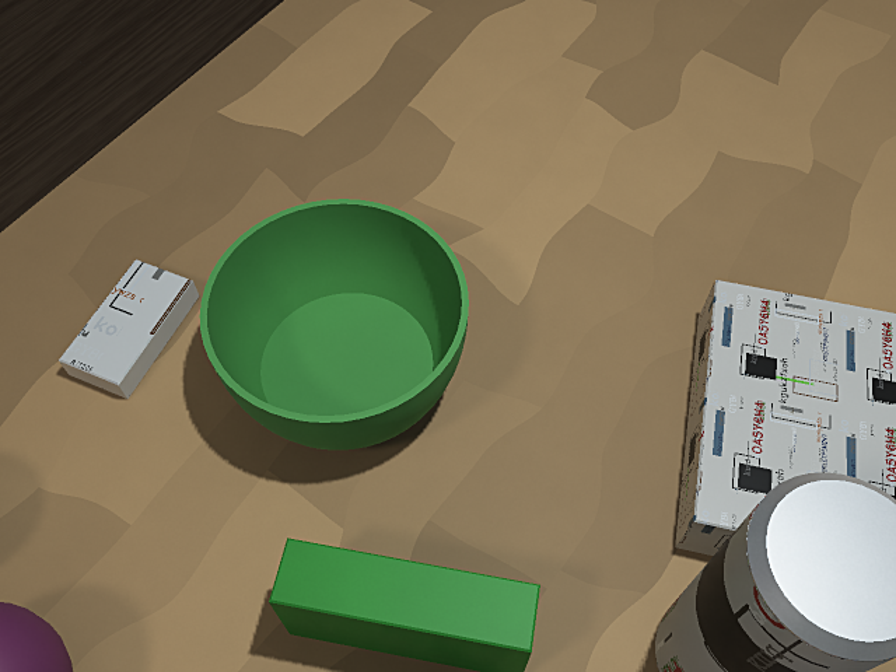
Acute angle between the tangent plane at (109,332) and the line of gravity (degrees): 90°
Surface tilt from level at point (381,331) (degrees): 0°
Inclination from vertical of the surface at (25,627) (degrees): 27°
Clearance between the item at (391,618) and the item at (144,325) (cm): 12.5 cm
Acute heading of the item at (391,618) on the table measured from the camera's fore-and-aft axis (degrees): 80°
